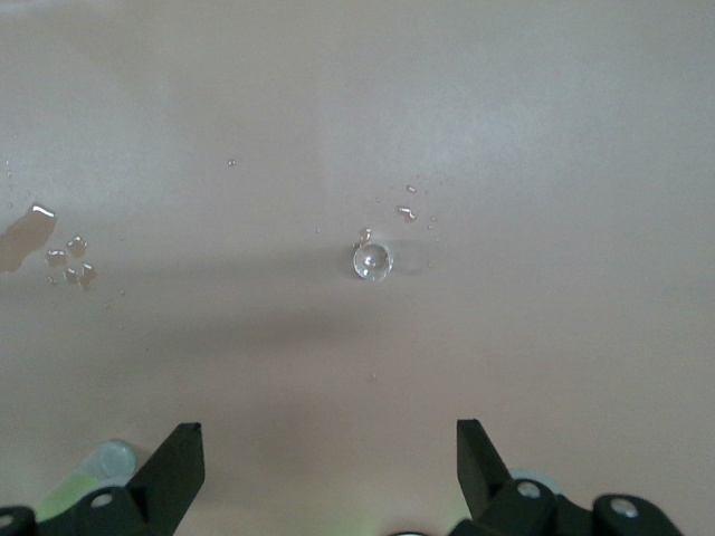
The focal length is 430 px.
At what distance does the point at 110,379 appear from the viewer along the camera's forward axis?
27.06 inches

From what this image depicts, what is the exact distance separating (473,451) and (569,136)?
564 mm

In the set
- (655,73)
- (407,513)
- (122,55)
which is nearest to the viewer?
(655,73)

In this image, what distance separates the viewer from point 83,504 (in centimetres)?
10.8

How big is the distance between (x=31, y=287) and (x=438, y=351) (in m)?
0.635

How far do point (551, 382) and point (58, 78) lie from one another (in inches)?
32.91

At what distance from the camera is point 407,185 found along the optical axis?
1.977 ft

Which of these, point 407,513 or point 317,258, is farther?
point 407,513

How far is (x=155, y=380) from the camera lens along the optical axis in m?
0.683

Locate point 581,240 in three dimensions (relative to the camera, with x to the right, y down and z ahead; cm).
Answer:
(31.0, -4.1, 60.2)

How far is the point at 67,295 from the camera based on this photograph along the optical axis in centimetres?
66.5

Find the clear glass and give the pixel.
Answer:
(373, 260)

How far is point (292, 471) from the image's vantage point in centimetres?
69.9

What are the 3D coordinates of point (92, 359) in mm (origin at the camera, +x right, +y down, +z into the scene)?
(-427, 142, 683)

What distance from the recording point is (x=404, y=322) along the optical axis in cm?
63.9

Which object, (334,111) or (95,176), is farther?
(95,176)

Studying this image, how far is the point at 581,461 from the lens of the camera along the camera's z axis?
2.179 feet

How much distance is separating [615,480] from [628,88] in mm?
578
